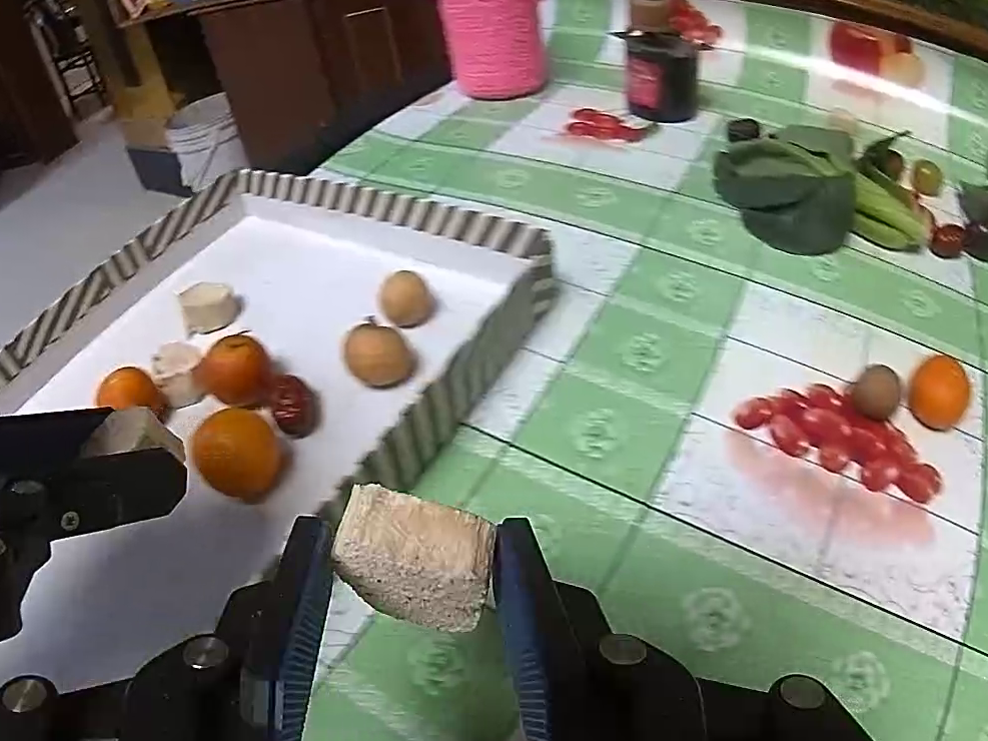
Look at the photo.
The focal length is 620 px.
If the arm picks up objects in order from the right of the image to the left, which does it grab first, the brown fruit at 232,372 or the small orange at 928,404?
the small orange
If a vertical line swept across the image from left to right, which would it hit last: the small orange at 928,404 or the round orange at 127,386?
the small orange
